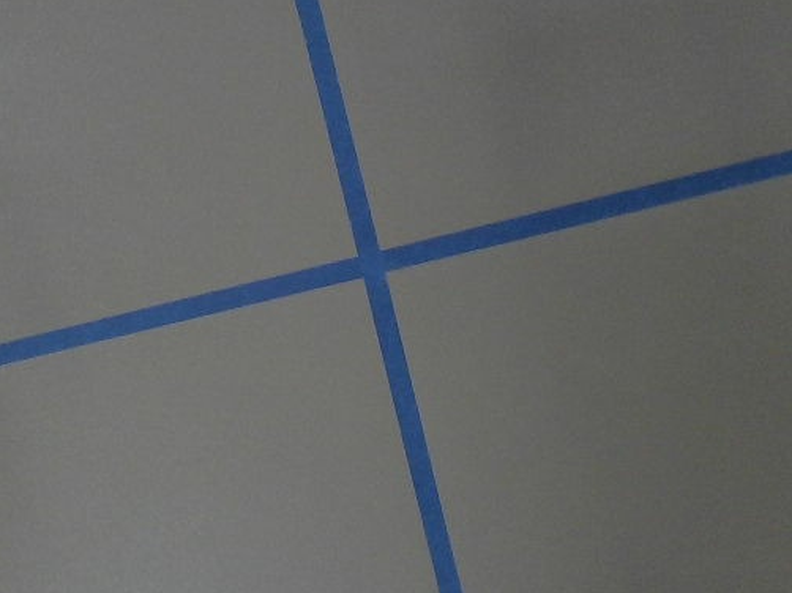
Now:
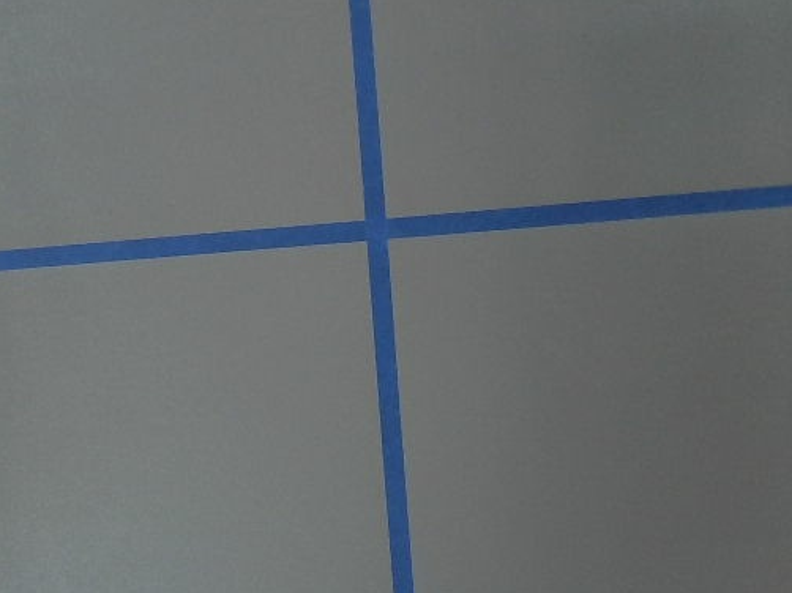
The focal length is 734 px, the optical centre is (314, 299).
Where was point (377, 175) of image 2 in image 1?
[363, 206]
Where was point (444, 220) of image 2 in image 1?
[442, 242]
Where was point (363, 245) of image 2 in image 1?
[360, 282]
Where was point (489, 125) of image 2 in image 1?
[474, 133]
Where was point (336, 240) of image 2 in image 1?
[331, 282]
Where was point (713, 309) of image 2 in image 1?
[745, 291]
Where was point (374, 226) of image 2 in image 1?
[369, 261]
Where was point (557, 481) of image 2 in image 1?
[608, 499]
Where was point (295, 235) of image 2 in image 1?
[286, 284]
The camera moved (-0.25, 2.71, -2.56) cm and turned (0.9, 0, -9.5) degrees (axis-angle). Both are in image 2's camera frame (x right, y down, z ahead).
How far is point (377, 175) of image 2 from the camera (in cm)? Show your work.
Same point in image 1: (363, 206)
Lens distortion: small
Without the rotation = (363, 206) rotated by (-0.9, 0, 9.5) degrees = (377, 227)
Disparity in y = 227 - 175 = 52 px
Pixels from centre = 227 - 299 = -72 px
Depth = (focal length * move down - pixels from centre * move ahead) / disparity = (734 * 2.71 - (-72) * (-2.56)) / 52 = (1989.14 - 184.32) / 52 = 1804.82 / 52 = 34.7 cm
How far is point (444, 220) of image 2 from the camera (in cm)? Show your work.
Same point in image 1: (442, 242)
Lens distortion: small
Without the rotation = (442, 242) rotated by (-0.9, 0, 9.5) degrees = (449, 275)
Disparity in y = 275 - 220 = 55 px
Pixels from centre = 275 - 299 = -24 px
Depth = (focal length * move down - pixels from centre * move ahead) / disparity = (734 * 2.71 - (-24) * (-2.56)) / 55 = (1989.14 - 61.44) / 55 = 1927.7 / 55 = 35.0 cm
